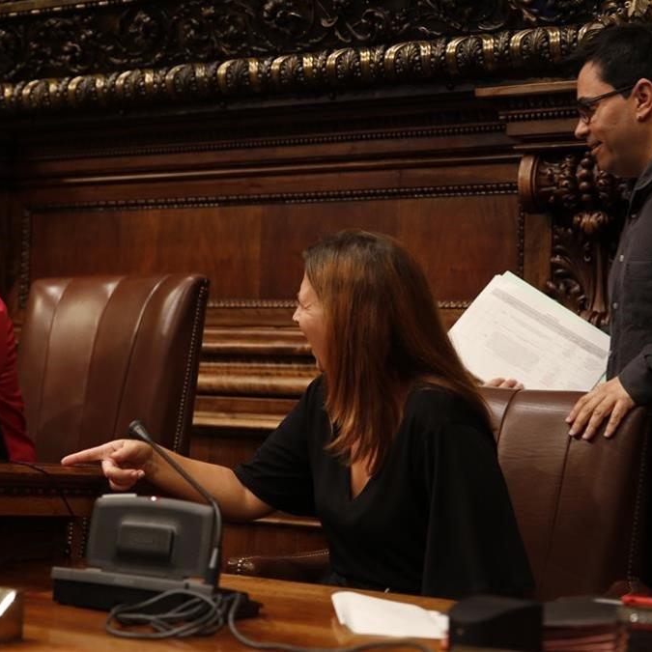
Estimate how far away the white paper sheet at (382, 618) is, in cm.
157.8
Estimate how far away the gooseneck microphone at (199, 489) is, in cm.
160.2
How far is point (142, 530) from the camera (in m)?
1.65
